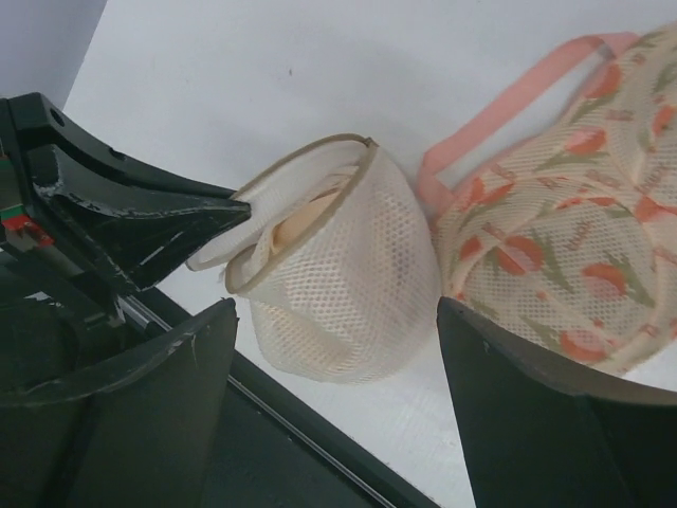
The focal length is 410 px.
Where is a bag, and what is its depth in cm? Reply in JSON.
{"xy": [332, 261], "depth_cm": 25.7}
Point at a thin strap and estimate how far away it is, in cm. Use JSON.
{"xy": [553, 68], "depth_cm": 32.4}
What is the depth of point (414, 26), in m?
0.37
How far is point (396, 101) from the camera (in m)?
0.37
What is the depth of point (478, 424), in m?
0.11
